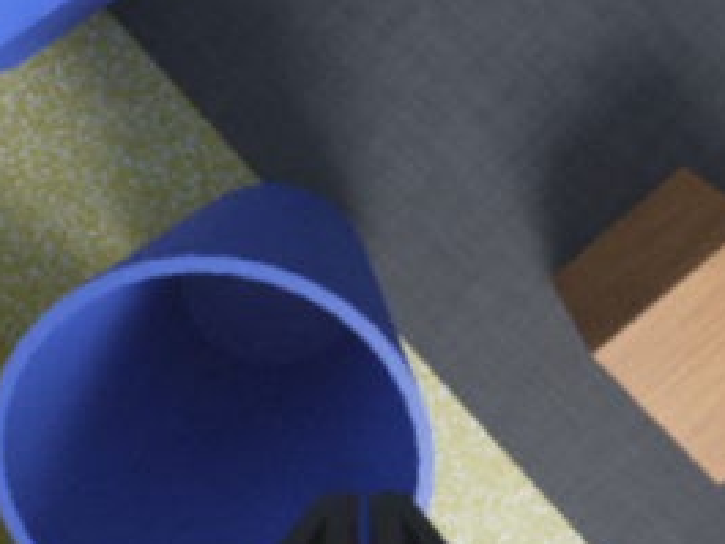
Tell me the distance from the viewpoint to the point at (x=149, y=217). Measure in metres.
Around 0.254 m.
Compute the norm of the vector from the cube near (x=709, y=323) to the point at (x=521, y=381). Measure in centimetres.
roughly 7.6 cm
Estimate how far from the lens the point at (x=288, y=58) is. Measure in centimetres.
Depth: 23.7 cm.
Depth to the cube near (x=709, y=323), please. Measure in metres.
0.208 m, roughly.
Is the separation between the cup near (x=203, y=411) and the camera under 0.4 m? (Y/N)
Y
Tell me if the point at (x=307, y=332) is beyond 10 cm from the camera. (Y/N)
Y
